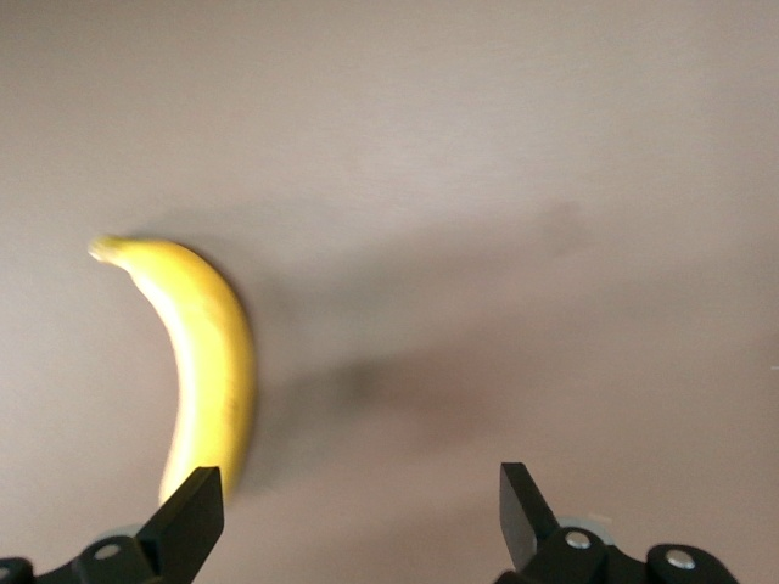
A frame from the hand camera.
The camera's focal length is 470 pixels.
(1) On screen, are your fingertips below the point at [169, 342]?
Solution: Yes.
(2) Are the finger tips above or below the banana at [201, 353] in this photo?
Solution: In the photo, the finger tips are below the banana at [201, 353].
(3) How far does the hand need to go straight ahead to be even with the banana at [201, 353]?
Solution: The fingertips would come level with the banana at [201, 353] after a forward move of 11 cm.
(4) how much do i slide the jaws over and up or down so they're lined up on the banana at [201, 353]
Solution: Aiming the tool tip at the banana at [201, 353] without moving forward requires 10 cm left and 2 cm up.
